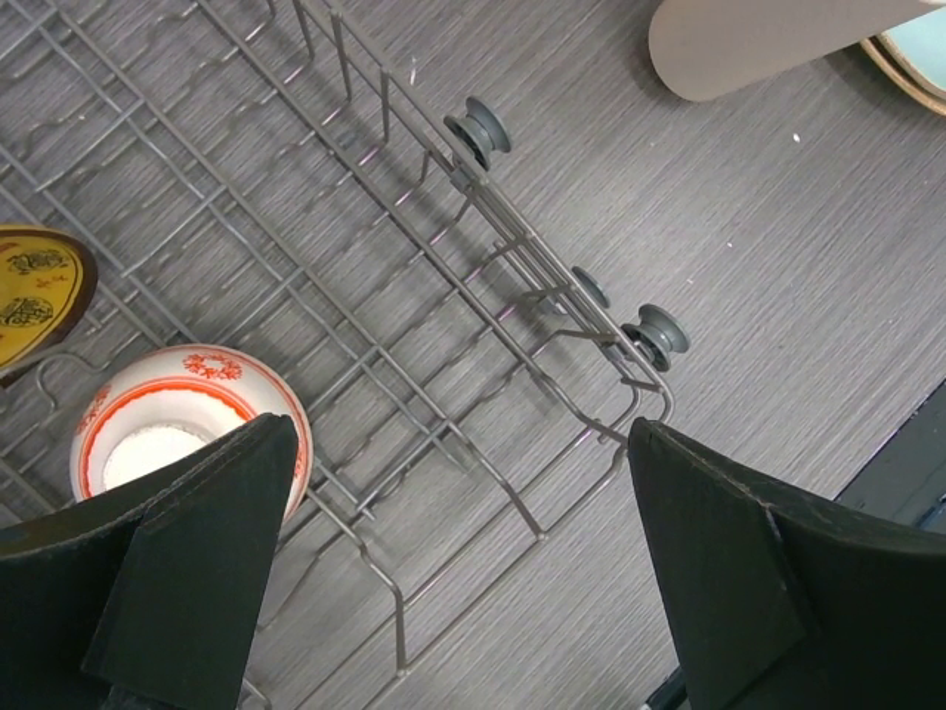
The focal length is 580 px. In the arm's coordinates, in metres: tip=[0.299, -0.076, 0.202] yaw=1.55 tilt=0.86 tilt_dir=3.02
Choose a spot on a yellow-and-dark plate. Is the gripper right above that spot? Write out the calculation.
Yellow-and-dark plate: at (48, 269)
Going straight down, the gripper lands at: (427, 384)
Offset right in the image ≈ -0.176 m
Offset up in the image ≈ 0.056 m
Image right, in the arm's axes = (cos(yaw), sin(yaw)) = (cos(1.55), sin(1.55)) = (0.021, 1.000)
Image up, in the arm's axes = (-sin(yaw), cos(yaw)) = (-1.000, 0.021)
Move = offset right · image right + offset up · image up = -0.176 · (0.021, 1.000) + 0.056 · (-1.000, 0.021) = (-0.060, -0.175) m
New position = tip + move = (0.299, -0.076) + (-0.060, -0.175) = (0.239, -0.251) m
Length of the move = √((-0.060)² + (-0.175)²) = 0.185 m
Lined up (within 0.02 m)? 0.185 ≥ 0.02, so no
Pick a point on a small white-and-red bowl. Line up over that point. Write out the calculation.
Small white-and-red bowl: at (175, 400)
Going straight down, the gripper lands at: (427, 384)
Offset right in the image ≈ -0.115 m
Offset up in the image ≈ -0.002 m
Image right, in the arm's axes = (cos(yaw), sin(yaw)) = (cos(1.55), sin(1.55)) = (0.021, 1.000)
Image up, in the arm's axes = (-sin(yaw), cos(yaw)) = (-1.000, 0.021)
Move = offset right · image right + offset up · image up = -0.115 · (0.021, 1.000) + (-0.002) · (-1.000, 0.021) = (0.000, -0.115) m
New position = tip + move = (0.299, -0.076) + (0.000, -0.115) = (0.299, -0.191) m
Length of the move = √(0.000² + (-0.115)²) = 0.115 m
Already lined up (within 0.02 m)? 0.115 ≥ 0.02, so no
